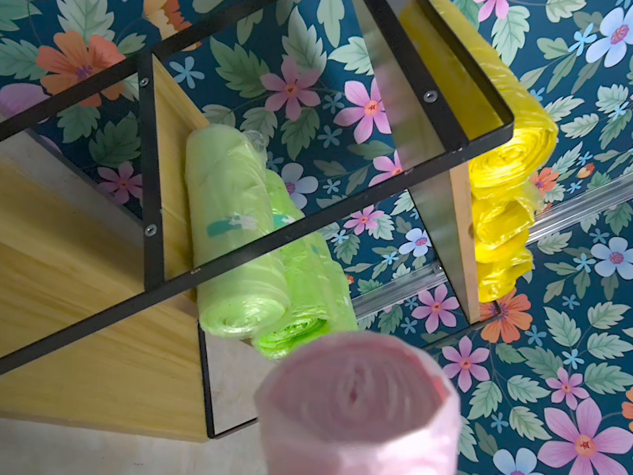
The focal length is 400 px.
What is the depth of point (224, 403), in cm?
55.5
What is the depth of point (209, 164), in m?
0.269
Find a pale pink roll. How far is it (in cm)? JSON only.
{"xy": [387, 455], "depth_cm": 5.8}
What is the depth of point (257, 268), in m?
0.236
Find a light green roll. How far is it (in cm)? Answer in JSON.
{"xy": [243, 299], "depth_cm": 22.9}
